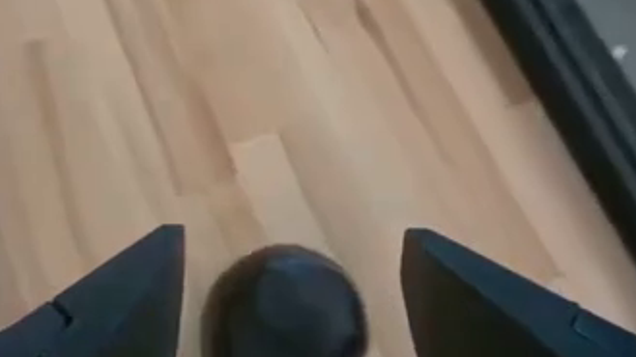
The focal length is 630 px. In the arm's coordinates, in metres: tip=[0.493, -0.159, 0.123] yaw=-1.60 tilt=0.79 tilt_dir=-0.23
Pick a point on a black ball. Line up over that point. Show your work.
Black ball: at (285, 332)
Where the gripper would land: (219, 323)
Error right in the image ≈ 0.019 m
Error up in the image ≈ -0.004 m
Image right, in the arm's axes = (cos(yaw), sin(yaw)) = (cos(-1.60), sin(-1.60)) = (-0.029, -1.000)
Image up, in the arm's axes = (-sin(yaw), cos(yaw)) = (1.000, -0.029)
Move = error right × image right + error up × image up = 0.019 × (-0.029, -1.000) + (-0.004) × (1.000, -0.029) = (-0.005, -0.019) m
Goal = tip + move = (0.493, -0.159) + (-0.005, -0.019) = (0.488, -0.178) m
Length of the move = √((-0.005)² + (-0.019)²) = 0.01965 m
Lined up before moving (within 0.02 m)? 0.01965 < 0.02, so yes
